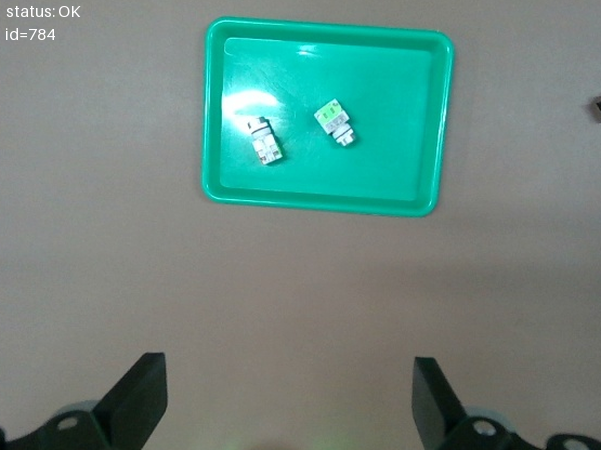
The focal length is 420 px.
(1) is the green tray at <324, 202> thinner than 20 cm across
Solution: No.
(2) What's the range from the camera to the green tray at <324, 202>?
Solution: About 60.6 cm.
